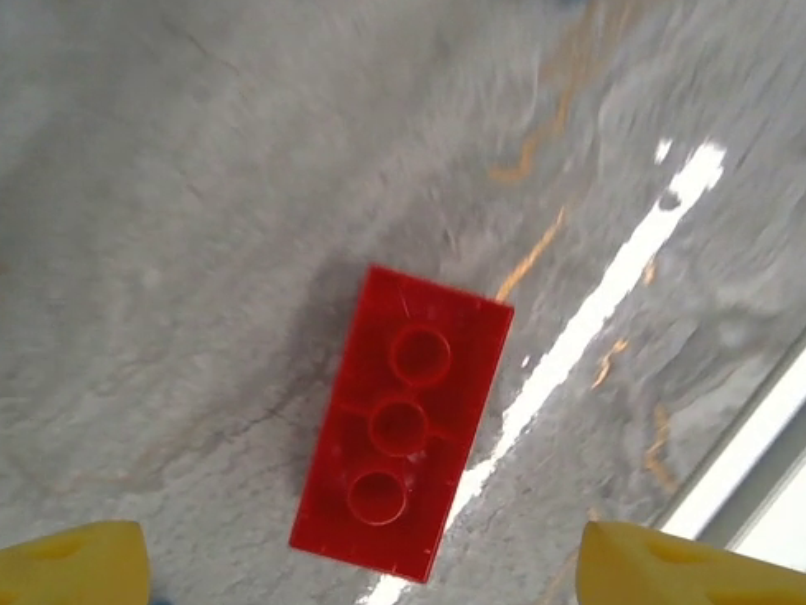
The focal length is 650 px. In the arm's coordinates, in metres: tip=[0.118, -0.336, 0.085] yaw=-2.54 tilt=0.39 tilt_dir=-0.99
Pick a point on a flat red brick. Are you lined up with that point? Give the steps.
Flat red brick: at (403, 419)
Spot straight below the gripper: (360, 462)
Error right in the picture ≈ 0.009 m
Error up in the picture ≈ 0.010 m
Picture right, in the arm's axes = (cos(yaw), sin(yaw)) = (cos(-2.54), sin(-2.54)) = (-0.824, -0.566)
Picture up, in the arm's axes = (-sin(yaw), cos(yaw)) = (0.566, -0.824)
Move = error right × picture right + error up × picture up = 0.009 × (-0.824, -0.566) + 0.010 × (0.566, -0.824) = (-0.002, -0.013) m
Goal = tip + move = (0.118, -0.336) + (-0.002, -0.013) = (0.116, -0.349) m
Length of the move = √((-0.002)² + (-0.013)²) = 0.013 m
Lined up (within 0.02 m)? 0.013 < 0.02, so yes
